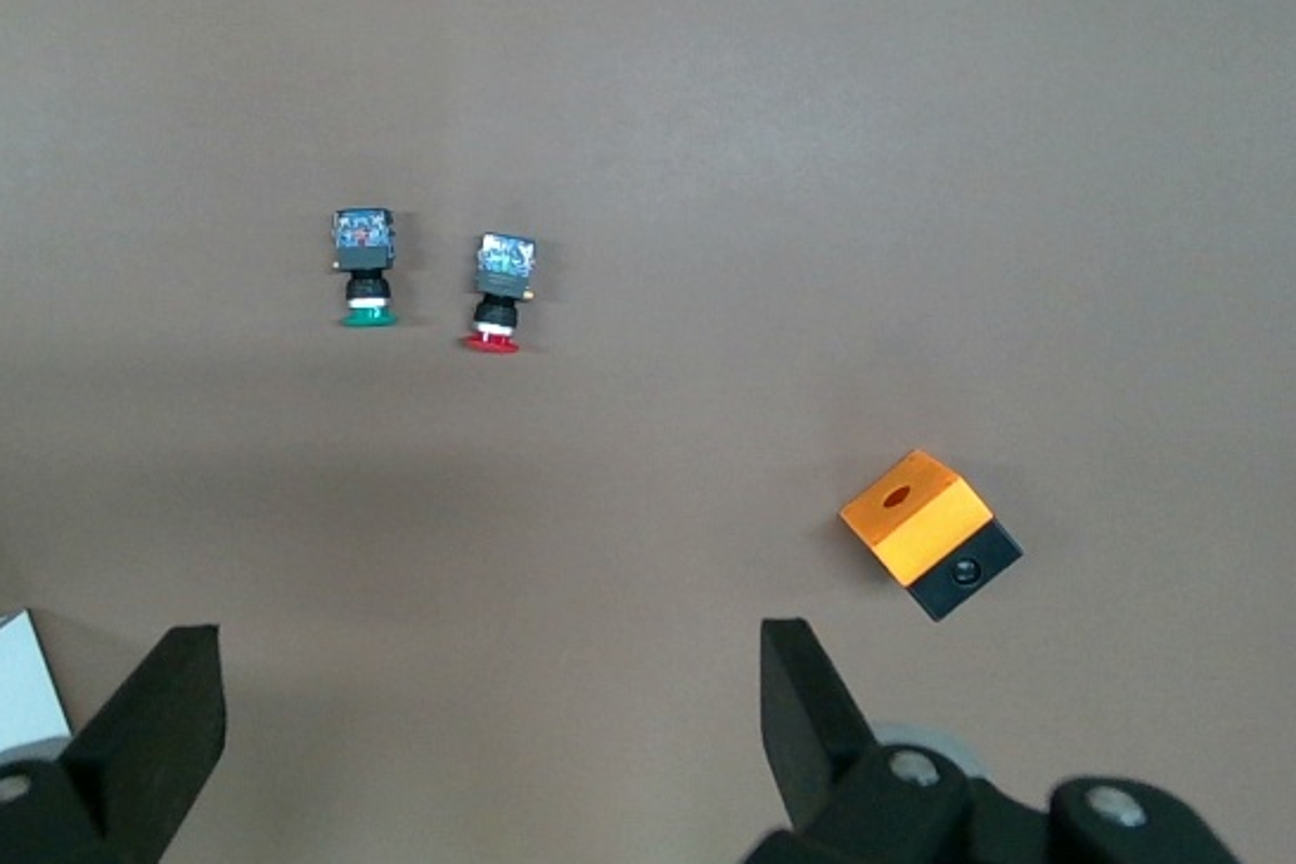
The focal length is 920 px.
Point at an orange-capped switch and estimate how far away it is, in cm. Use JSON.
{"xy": [922, 519], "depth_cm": 56.7}
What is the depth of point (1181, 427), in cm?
63.1
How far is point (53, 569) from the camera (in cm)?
65.9
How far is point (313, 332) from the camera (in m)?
0.64
